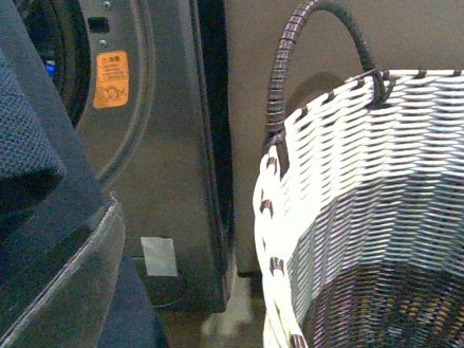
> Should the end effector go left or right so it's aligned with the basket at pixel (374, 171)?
Right
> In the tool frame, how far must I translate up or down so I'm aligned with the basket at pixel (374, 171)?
Down by 18.9 centimeters
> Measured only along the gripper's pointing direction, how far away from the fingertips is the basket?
25.6 centimeters
